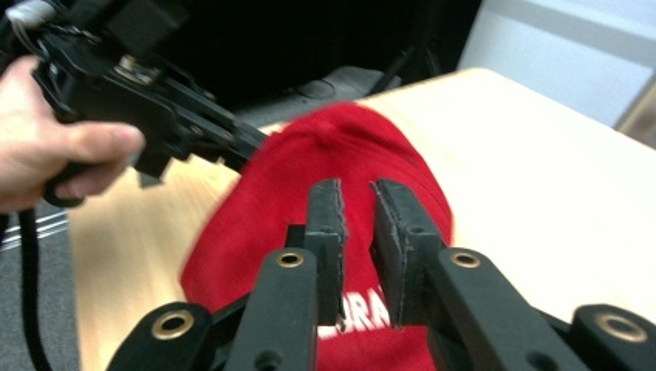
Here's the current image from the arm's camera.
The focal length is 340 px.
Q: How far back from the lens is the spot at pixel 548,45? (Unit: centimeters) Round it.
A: 125 centimeters from the camera.
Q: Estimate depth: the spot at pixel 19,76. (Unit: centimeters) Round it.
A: 17 centimeters, roughly.
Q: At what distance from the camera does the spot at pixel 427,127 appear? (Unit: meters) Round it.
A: I'd say 0.41 meters.
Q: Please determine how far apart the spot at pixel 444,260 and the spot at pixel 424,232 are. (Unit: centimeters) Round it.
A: About 1 centimeter apart.
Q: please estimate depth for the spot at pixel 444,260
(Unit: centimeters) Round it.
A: Roughly 7 centimeters from the viewpoint.
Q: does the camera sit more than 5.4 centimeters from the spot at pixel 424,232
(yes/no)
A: yes
